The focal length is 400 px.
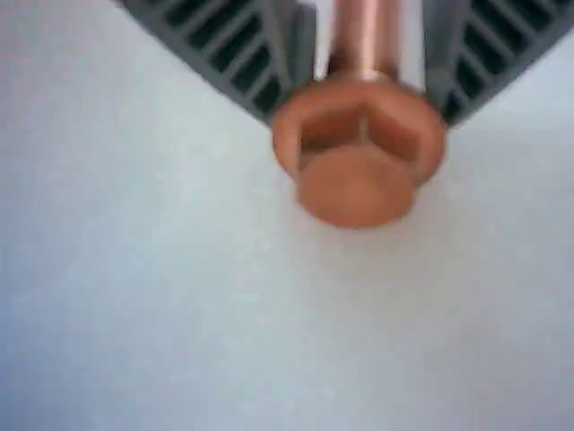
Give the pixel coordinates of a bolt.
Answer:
(360,158)

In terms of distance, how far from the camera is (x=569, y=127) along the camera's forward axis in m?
0.129
